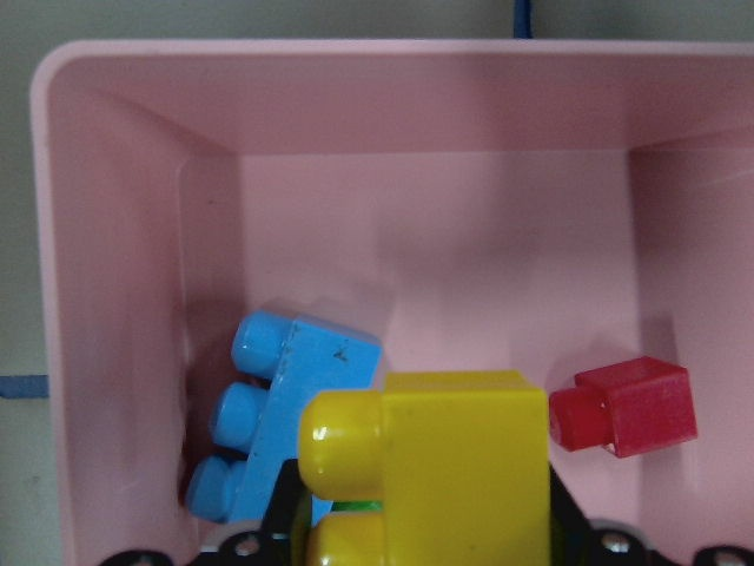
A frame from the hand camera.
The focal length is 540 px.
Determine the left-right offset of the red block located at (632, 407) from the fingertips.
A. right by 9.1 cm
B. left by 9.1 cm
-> A
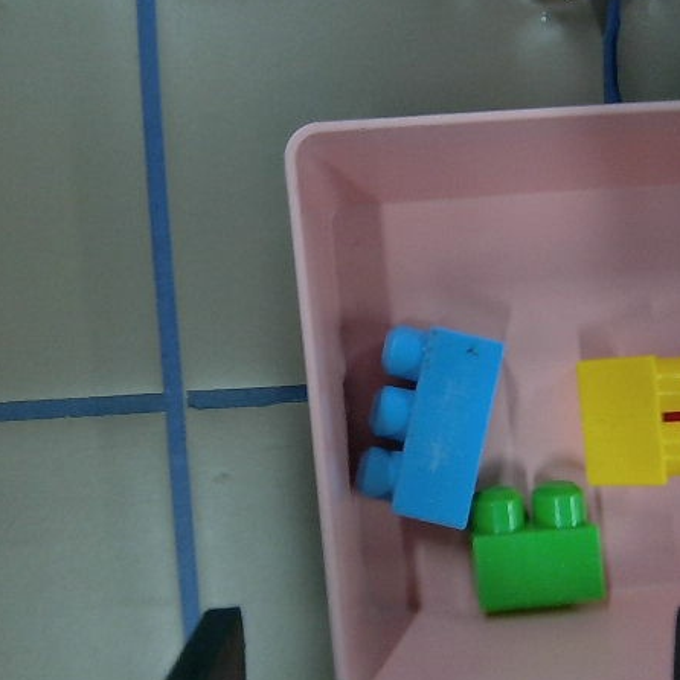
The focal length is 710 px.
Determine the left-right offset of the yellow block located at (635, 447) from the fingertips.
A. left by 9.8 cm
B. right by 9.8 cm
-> B
